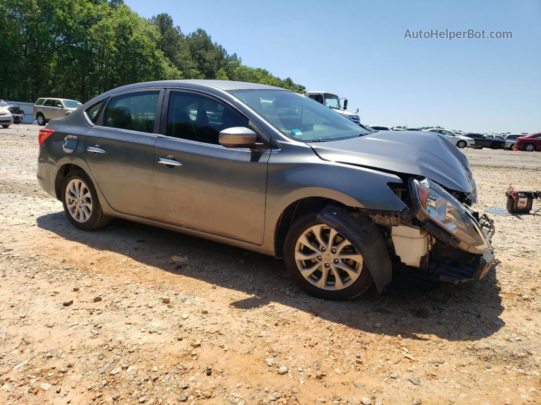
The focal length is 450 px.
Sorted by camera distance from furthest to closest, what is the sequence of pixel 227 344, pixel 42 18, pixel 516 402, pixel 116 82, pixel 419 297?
pixel 116 82 > pixel 42 18 > pixel 419 297 > pixel 227 344 > pixel 516 402

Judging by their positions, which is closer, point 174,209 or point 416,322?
point 416,322

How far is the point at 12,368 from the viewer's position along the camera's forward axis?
8.61 feet

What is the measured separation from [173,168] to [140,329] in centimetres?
163

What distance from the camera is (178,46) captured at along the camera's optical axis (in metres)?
75.9

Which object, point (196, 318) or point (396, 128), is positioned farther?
point (396, 128)

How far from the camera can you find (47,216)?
5816 mm

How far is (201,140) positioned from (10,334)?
7.07 feet

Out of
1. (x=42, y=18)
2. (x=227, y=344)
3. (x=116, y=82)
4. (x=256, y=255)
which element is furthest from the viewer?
(x=116, y=82)

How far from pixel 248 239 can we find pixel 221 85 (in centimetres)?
156

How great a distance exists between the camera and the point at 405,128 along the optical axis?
50.4 m

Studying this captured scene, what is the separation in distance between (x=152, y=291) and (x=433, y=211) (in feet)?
7.49

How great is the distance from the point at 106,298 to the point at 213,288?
854 mm

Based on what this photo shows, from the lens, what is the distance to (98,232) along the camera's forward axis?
5184 mm

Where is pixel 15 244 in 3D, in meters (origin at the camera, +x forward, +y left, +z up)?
(4.69, 2.67, -0.44)

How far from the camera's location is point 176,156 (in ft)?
13.7

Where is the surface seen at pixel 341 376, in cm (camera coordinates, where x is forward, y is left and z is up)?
(258, -41, -100)

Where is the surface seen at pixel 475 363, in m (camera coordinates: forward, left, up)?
(2.71, -1.24, -0.98)

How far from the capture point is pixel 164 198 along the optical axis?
430 cm

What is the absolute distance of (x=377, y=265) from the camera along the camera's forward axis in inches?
128

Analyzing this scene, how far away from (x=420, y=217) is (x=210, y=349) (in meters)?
1.66

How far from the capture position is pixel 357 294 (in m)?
3.39

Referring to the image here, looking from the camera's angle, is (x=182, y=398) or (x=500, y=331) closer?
(x=182, y=398)
